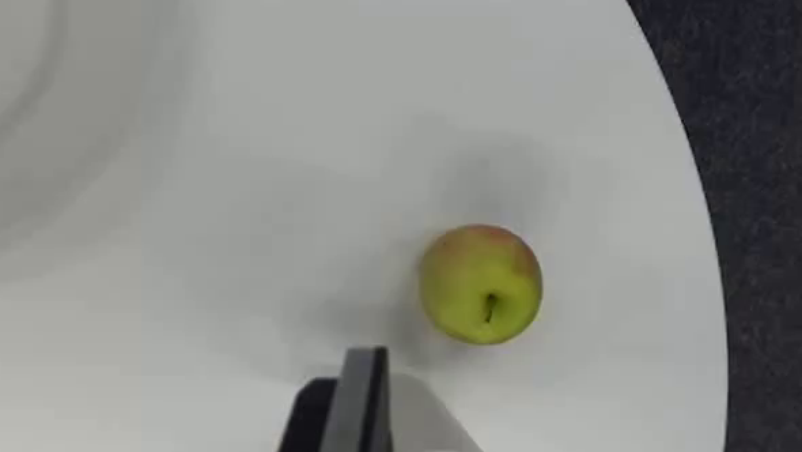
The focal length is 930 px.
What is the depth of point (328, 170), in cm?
51.5
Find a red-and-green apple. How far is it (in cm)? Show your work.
Location: (476, 264)
Endpoints: (420, 284), (541, 284)
Size in the image = 541 − 420 = 121 px
True size ≈ 6.7 cm
Distance from the camera = focal length × true size / size in the image = 930 × 6.7 / 121 = 51.5 cm
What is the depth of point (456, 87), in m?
0.52
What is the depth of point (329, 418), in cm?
13.1
